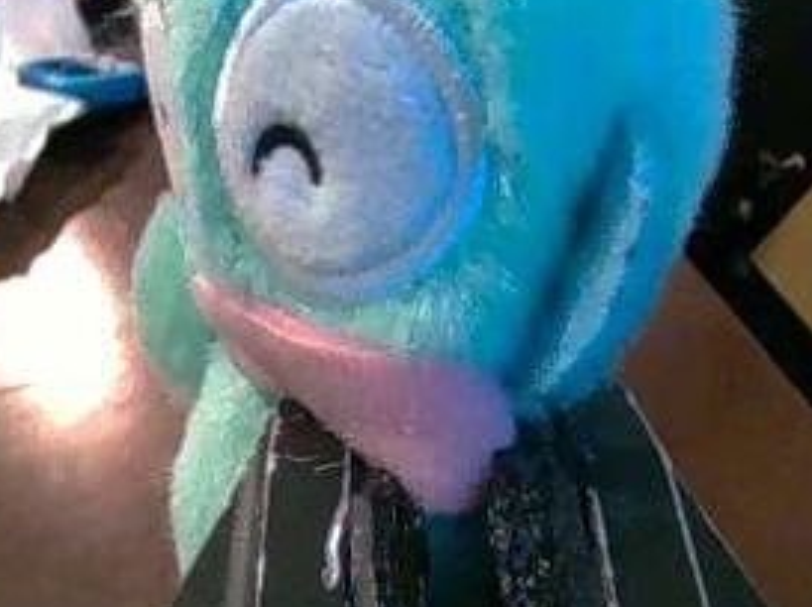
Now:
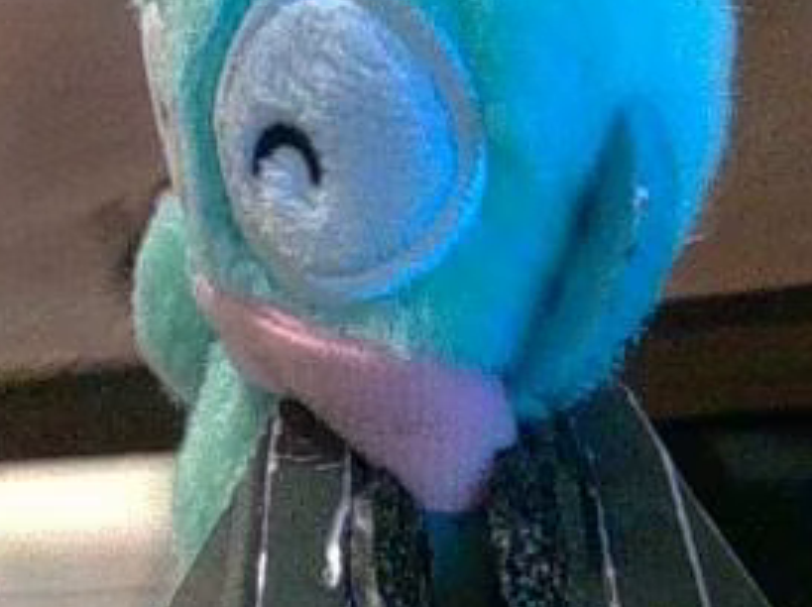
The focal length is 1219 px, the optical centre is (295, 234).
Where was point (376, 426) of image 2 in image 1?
moved
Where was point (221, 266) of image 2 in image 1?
moved
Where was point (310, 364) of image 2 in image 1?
moved
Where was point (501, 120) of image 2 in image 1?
moved
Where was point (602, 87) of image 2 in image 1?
moved
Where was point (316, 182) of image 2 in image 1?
moved
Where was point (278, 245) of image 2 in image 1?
moved
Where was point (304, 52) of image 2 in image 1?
moved
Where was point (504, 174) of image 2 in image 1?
moved
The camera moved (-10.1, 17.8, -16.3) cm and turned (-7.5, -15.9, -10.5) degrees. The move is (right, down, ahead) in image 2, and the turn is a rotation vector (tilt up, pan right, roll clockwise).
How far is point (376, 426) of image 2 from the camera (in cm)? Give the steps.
Same point in image 1: it moved, so can't triangulate
Depth by eye ≈ 8.0 cm
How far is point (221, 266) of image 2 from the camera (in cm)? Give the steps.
Same point in image 1: it moved, so can't triangulate
Depth by eye ≈ 8.6 cm
